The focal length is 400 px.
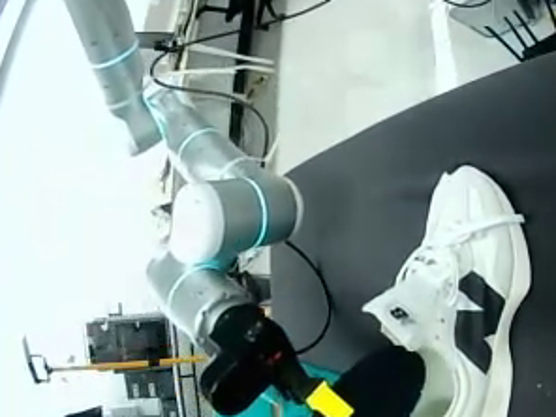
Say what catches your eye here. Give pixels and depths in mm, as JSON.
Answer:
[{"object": "shoe", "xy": [457, 305], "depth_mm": 328}]

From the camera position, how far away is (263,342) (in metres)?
0.381

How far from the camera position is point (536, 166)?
1.112 feet

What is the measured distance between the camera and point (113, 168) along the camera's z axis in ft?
10.246

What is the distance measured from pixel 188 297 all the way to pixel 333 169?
0.356 meters

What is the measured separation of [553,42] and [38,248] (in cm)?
336.2

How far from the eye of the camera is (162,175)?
10.244 ft

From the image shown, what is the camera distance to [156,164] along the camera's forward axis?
327.6 cm

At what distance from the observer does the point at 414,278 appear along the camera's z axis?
0.349 meters

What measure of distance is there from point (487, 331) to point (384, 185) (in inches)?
11.42

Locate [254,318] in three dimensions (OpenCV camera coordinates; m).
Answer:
(-0.027, 0.115, 0.411)

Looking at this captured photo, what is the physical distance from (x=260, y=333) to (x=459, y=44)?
142.4cm

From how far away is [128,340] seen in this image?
8.675 feet

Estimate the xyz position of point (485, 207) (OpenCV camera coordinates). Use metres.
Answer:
(0.197, -0.007, 0.344)

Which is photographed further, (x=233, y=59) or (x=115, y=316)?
(x=233, y=59)

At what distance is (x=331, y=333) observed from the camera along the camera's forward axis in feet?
2.203

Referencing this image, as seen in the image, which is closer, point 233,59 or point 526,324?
point 526,324

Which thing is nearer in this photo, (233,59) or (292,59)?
(292,59)
